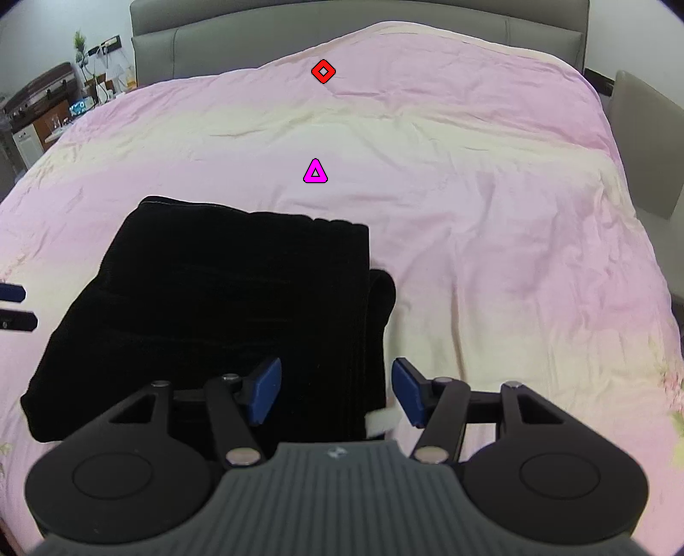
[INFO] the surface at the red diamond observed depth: 69.8 cm.
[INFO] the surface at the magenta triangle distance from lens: 45.6 cm.
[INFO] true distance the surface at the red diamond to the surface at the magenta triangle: 46.5 cm.
